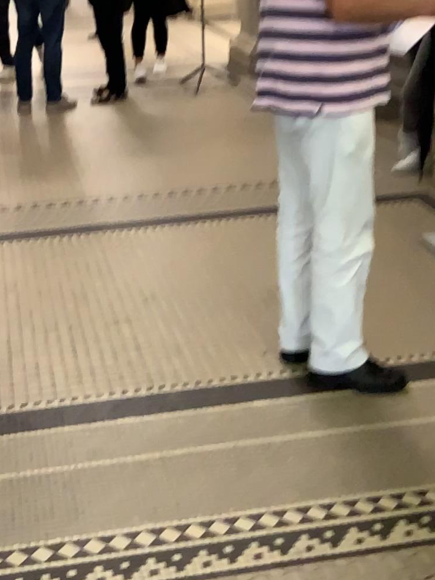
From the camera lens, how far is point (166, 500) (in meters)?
2.50

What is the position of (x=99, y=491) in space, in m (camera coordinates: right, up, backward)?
(-0.31, -0.53, -2.54)

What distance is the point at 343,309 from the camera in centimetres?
292

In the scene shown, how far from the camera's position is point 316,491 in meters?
2.53

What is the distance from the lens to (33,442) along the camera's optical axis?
276 cm

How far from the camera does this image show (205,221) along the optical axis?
4.45m

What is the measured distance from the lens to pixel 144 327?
3435 millimetres

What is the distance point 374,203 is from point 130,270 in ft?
4.30

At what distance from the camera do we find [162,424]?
2.84 meters

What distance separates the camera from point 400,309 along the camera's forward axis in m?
3.51

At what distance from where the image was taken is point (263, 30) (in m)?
2.65

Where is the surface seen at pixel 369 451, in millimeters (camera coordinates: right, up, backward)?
(417, -441, -2703)

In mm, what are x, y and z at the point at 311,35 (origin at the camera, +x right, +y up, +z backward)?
(264, 703, -2575)
